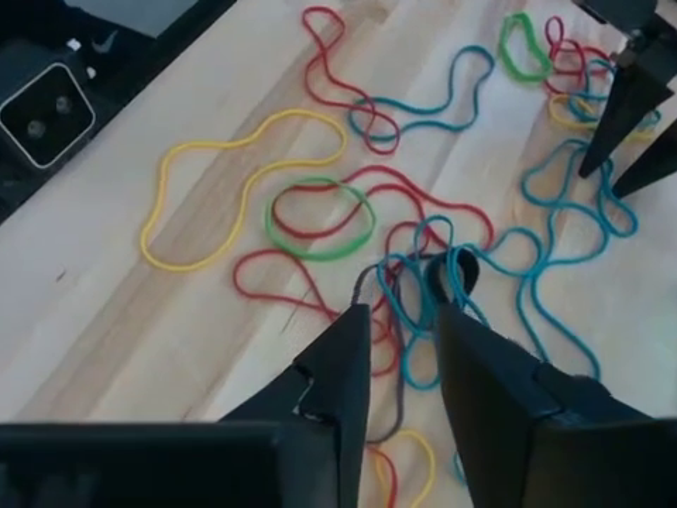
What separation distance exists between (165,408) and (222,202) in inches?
4.39

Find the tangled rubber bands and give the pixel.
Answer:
(401, 254)

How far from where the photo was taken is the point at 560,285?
0.878 ft

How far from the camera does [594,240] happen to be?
0.934 ft

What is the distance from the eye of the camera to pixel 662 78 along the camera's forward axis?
0.248m

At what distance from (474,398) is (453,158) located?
0.788ft

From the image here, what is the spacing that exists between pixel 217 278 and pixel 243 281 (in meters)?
0.013

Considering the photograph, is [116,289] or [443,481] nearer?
[443,481]

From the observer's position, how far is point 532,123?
1.049ft

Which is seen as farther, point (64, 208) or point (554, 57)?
point (554, 57)

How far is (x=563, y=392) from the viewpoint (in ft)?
0.211

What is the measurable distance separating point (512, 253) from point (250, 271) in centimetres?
15.5

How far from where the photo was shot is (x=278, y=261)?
0.253 meters

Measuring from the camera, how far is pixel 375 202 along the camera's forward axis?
0.905ft

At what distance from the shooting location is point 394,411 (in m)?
0.226

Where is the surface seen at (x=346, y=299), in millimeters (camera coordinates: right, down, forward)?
(5, 25, 248)

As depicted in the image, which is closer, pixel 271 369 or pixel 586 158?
pixel 271 369

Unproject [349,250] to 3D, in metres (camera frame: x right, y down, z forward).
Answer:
(0.006, -0.002, 0.260)
